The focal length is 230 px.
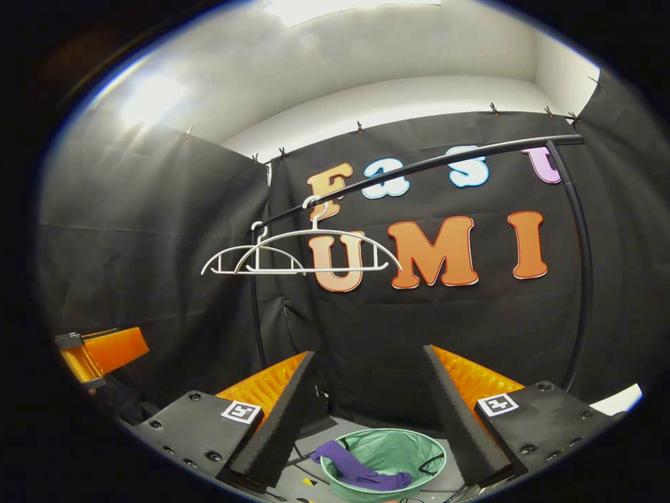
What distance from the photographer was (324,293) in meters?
1.16

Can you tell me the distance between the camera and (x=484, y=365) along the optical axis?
26.73 inches

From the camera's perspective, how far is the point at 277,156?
4.864 ft

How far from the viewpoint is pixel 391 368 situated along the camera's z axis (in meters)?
0.90

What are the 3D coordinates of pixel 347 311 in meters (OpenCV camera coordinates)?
(0.060, 0.334, 1.071)

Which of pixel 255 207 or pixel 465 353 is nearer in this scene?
pixel 465 353

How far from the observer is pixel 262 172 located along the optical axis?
1.43 m

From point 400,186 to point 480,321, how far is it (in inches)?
30.64

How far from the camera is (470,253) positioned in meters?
0.79

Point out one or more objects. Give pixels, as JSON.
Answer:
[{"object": "green laundry hamper", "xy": [428, 450]}, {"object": "purple garment", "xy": [354, 469]}]

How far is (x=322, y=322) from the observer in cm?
114.8

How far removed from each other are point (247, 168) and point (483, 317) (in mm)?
1615

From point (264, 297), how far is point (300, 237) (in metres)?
0.45

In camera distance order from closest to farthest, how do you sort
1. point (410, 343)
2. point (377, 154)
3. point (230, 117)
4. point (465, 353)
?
point (465, 353) → point (410, 343) → point (377, 154) → point (230, 117)

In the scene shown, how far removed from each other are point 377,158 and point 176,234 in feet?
3.54

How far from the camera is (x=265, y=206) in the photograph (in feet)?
4.58

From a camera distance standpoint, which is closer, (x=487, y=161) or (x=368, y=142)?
(x=487, y=161)

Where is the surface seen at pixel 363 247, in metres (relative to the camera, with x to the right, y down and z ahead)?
(0.137, -0.021, 1.057)
